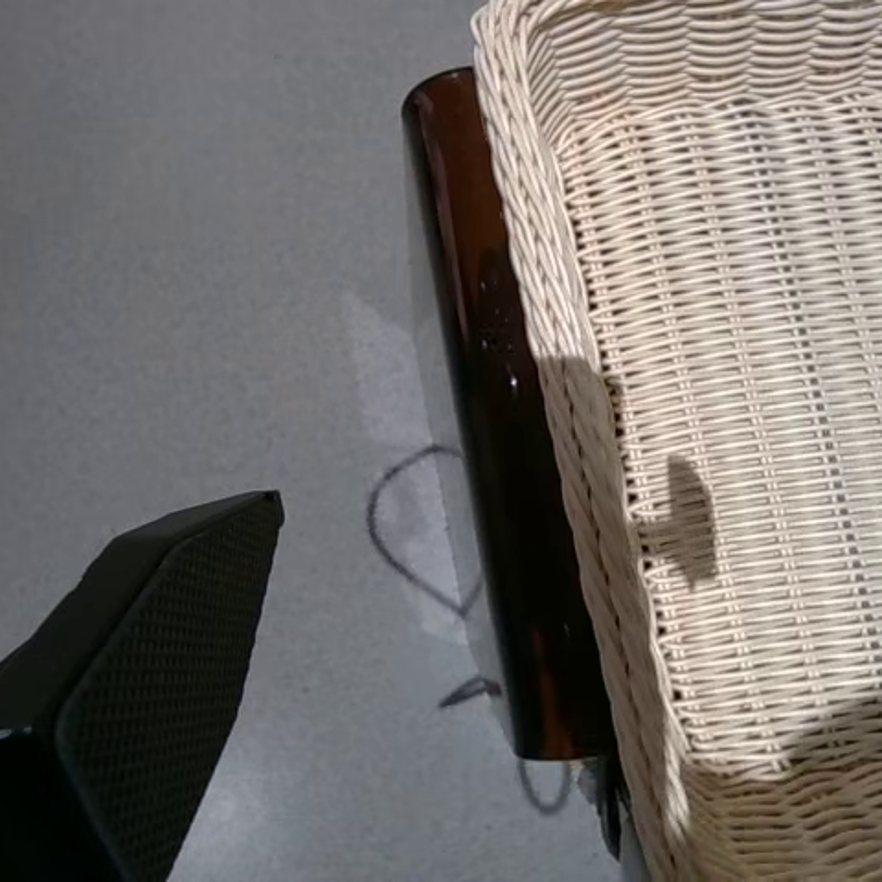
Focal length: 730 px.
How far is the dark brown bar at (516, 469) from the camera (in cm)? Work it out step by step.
Physical span ≈ 26.9 cm
Endpoints: (447, 72), (567, 760)
Apparent span = √((567 - 447)² + (760 - 72)²) = 698 px
Distance = focal length · physical span / apparent span = 730 · 26.9 / 698 = 28.1 cm
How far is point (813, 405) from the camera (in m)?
0.28
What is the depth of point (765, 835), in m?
0.24
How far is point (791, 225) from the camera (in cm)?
28.6
